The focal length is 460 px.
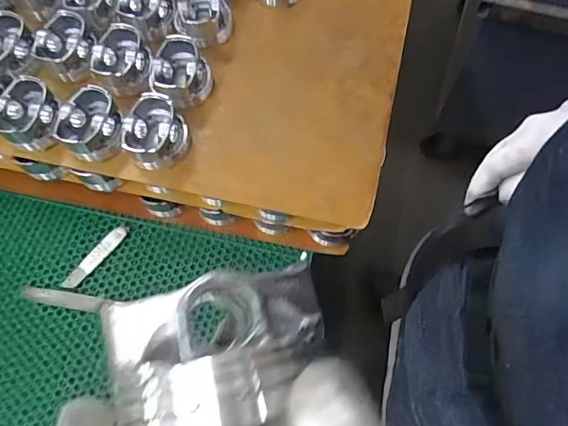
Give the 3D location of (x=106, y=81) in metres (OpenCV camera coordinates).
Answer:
(-0.232, -0.172, 0.611)

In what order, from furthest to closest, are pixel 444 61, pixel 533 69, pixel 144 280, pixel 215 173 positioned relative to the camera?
pixel 444 61
pixel 533 69
pixel 144 280
pixel 215 173

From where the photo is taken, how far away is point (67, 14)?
618 mm

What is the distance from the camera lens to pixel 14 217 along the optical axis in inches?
26.85

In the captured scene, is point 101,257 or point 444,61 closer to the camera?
point 101,257

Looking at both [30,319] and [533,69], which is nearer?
[30,319]

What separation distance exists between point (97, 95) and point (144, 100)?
0.069 metres

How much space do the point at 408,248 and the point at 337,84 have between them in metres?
0.771

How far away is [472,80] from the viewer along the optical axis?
1.147 meters

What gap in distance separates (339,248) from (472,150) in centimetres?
86.6

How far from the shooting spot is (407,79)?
1.717 metres

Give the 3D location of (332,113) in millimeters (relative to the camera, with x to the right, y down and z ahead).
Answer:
(65, -133, 608)

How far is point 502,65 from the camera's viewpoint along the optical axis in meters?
1.103

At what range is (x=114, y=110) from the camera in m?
0.586

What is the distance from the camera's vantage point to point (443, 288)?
355mm

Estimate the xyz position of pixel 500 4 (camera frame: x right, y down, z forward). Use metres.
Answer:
(0.397, -0.382, 0.820)

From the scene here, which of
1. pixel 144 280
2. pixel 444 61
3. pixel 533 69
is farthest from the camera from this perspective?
pixel 444 61

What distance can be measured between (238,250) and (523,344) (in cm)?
46.9

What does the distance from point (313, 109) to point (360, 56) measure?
119 mm

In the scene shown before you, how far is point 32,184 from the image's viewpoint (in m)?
0.670

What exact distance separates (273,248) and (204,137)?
181mm

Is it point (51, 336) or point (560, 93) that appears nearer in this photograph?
point (51, 336)

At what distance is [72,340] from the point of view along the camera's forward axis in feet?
2.011
